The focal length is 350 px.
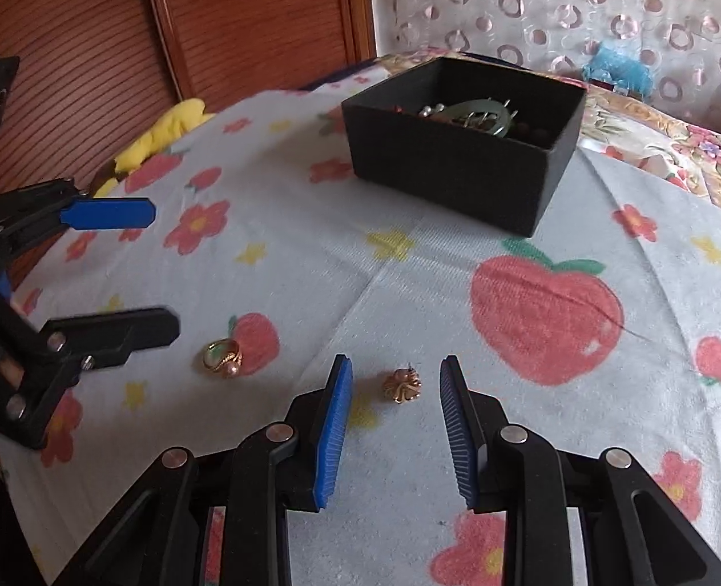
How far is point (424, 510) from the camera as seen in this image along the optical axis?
0.352 ft

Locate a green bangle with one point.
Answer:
(478,115)

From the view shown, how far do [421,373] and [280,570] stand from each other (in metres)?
0.106

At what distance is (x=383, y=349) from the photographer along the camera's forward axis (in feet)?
0.497

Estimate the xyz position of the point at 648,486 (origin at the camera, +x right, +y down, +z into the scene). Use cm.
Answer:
(6.1, 4.4, 4.8)

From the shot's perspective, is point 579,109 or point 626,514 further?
point 579,109

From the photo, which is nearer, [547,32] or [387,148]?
[387,148]

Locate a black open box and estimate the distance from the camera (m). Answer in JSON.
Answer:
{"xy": [461, 164], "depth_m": 0.170}

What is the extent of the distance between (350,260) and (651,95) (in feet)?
6.639

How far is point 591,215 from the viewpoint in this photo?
18.2 centimetres

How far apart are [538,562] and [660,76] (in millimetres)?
2137

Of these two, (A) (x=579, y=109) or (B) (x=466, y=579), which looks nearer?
(B) (x=466, y=579)

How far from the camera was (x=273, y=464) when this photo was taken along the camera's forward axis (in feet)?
0.231

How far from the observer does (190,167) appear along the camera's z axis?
29.7 cm

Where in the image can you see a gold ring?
[222,356]

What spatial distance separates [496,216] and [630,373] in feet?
0.358

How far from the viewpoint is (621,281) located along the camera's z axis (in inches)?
5.87

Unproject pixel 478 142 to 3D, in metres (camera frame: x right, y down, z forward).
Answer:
(0.056, -0.074, 0.154)

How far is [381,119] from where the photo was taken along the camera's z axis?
18.3 centimetres

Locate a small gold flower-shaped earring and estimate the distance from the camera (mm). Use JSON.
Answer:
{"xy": [402, 385], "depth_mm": 134}

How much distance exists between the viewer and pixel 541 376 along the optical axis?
0.130 m
